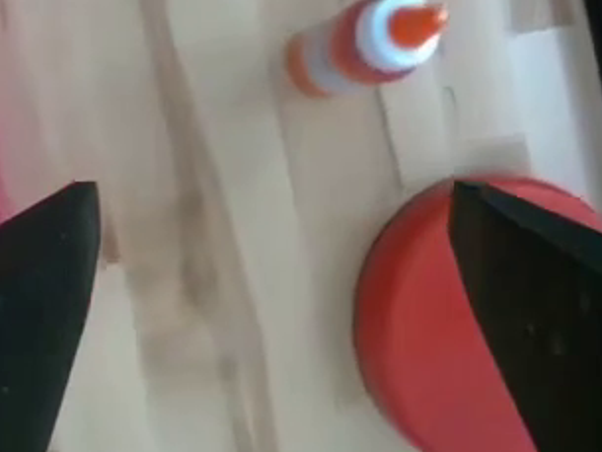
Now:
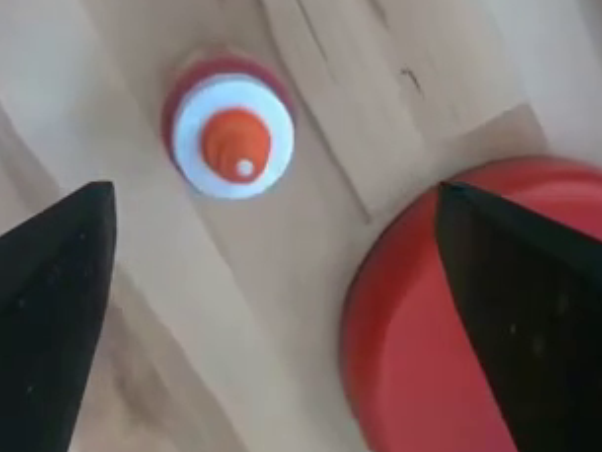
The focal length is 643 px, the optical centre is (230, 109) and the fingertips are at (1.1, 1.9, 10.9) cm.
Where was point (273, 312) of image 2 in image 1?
[315, 239]
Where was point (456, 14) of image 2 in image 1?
[489, 60]
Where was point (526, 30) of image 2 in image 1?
[530, 85]
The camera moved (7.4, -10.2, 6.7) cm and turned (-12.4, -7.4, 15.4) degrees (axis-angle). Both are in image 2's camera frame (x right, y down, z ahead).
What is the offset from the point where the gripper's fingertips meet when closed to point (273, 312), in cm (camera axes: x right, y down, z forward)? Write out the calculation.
Same point in image 1: (315, 239)
Lens distortion: small
Corrected for the turn = (315, 239) rotated by (12.4, 7.4, -15.4) degrees = (412, 63)
Parallax in y = 63 − 312 = -249 px
Pixels from centre = 63 − 109 = -46 px
Depth = (focal length × move down − pixels from centre × move ahead) ÷ parallax = (643 × (-10.2) − (-46) × 6.7) ÷ (-249) = (-6558.6 − (-308.2)) ÷ (-249) = -6250.4 ÷ (-249) = 25.1 cm
Right of the camera = (x − centre x) × depth ÷ focal length = (273 − 230) × 25.1 ÷ 643 = 1.7 cm
Down from the camera = (y − centre y) × depth ÷ focal length = (312 − 109) × 25.1 ÷ 643 = 7.9 cm
From the fingertips = (right, down, depth) − fingertips = (1.7, 7.9, 25.1) − (1.1, 1.9, 10.9) = (0.6, 6.0, 14.2) cm
Is that point where the fingertips would close? no
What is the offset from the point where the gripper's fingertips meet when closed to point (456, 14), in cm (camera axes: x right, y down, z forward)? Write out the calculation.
Same point in image 1: (489, 60)
Lens distortion: small
Corrected for the turn = (489, 60) rotated by (12.4, 7.4, -15.4) degrees = (563, -180)
Parallax in y = -180 − 14 = -194 px
Pixels from centre = -180 − 109 = -289 px
Depth = (focal length × move down − pixels from centre × move ahead) ÷ parallax = (643 × (-10.2) − (-289) × 6.7) ÷ (-194) = (-6558.6 − (-1936.3)) ÷ (-194) = -4622.3 ÷ (-194) = 23.8 cm
Right of the camera = (x − centre x) × depth ÷ focal length = (456 − 230) × 23.8 ÷ 643 = 8.4 cm
Down from the camera = (y − centre y) × depth ÷ focal length = (14 − 109) × 23.8 ÷ 643 = -3.5 cm
From the fingertips = (right, down, depth) − fingertips = (8.4, -3.5, 23.8) − (1.1, 1.9, 10.9) = (7.3, -5.4, 12.9) cm
Is that point where the fingertips would close? no
